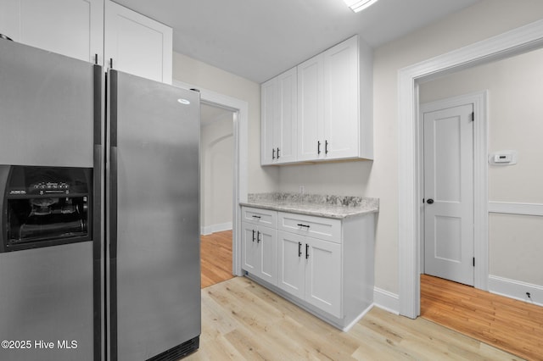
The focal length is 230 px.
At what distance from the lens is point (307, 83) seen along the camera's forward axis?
100.0 inches

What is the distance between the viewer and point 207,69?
262cm

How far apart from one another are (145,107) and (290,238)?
1612 mm

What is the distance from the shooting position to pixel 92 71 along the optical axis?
49.1 inches

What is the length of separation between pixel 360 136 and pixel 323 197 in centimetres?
94

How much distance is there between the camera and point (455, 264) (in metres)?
2.73

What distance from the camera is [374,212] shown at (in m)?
2.25

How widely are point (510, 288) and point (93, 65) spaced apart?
13.1ft

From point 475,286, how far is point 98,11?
14.3ft

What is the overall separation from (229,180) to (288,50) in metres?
3.97

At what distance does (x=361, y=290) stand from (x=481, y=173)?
1935 mm

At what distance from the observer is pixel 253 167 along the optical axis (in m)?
3.10

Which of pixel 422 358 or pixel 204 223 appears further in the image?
pixel 204 223

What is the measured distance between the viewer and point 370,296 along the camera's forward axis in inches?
86.7

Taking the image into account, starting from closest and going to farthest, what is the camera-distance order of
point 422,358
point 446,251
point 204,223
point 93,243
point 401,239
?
point 93,243 → point 422,358 → point 401,239 → point 446,251 → point 204,223

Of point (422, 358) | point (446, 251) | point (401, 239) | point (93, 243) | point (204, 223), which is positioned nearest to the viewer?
point (93, 243)

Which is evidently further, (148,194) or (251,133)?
(251,133)

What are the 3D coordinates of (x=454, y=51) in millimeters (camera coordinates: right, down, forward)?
(1457, -1031, 1818)

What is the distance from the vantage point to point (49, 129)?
113cm

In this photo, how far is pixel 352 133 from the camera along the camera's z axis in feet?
7.00

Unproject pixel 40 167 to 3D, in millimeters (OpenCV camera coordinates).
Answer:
(-1138, -65, 1123)

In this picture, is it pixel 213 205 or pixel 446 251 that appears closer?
pixel 446 251

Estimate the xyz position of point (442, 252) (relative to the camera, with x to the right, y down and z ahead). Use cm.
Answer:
(213, 89, 284)
